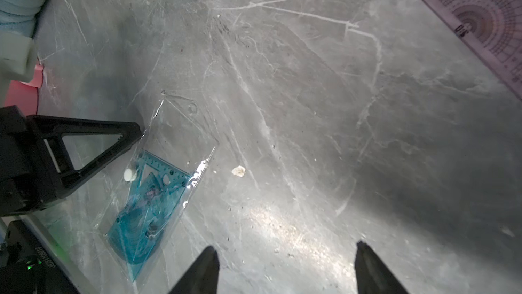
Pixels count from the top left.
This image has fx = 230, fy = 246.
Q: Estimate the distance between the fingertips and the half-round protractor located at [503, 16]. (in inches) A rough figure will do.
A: 7 inches
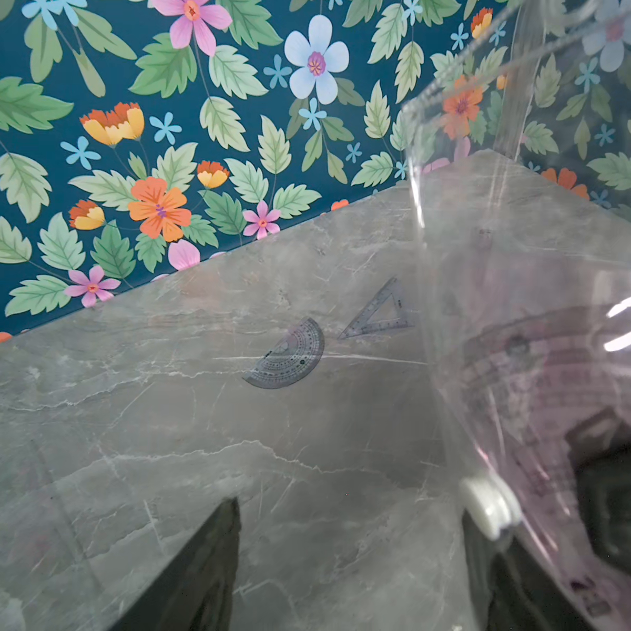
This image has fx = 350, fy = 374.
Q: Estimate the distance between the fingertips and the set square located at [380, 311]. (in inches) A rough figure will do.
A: 13 inches
